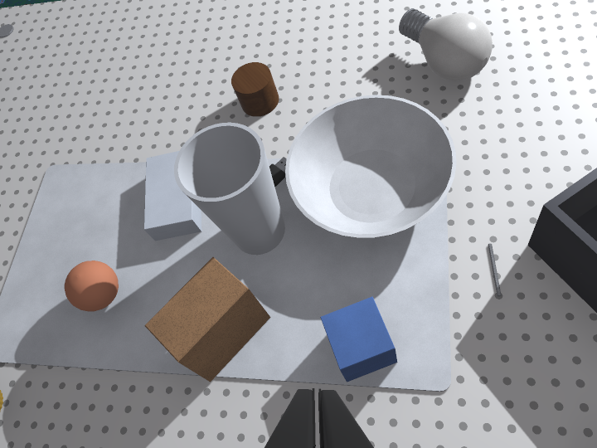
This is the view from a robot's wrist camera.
<question>Give me the depth of the ball at x=91, y=285. (Unit: inches)</question>
<answer>17.4 inches</answer>
<question>Depth estimate for the plug at x=278, y=171, please. (Unit: inches)</question>
<answer>19.5 inches</answer>
<question>Which one is closer up, pixel x=187, y=109 or the block at x=359, y=339?</question>
<answer>the block at x=359, y=339</answer>
<question>Which is the far one, pixel x=109, y=284 or pixel x=342, y=74?</question>
<answer>pixel x=342, y=74</answer>
<question>How far away from the viewer does pixel x=179, y=43 sit (inches)?</question>
<answer>24.2 inches</answer>
<question>What's the as-the-crow-flies distance from the box at x=208, y=320 to the cup at x=225, y=172 (inches)?</question>
<answer>4.9 inches</answer>
<question>Can you tell me which is farther away, the cup at x=225, y=172 or the box at x=208, y=320?</question>
<answer>the cup</answer>
<question>How far away does the bowl at x=371, y=166 sit from the point where this was shot (inches)?</question>
<answer>19.0 inches</answer>
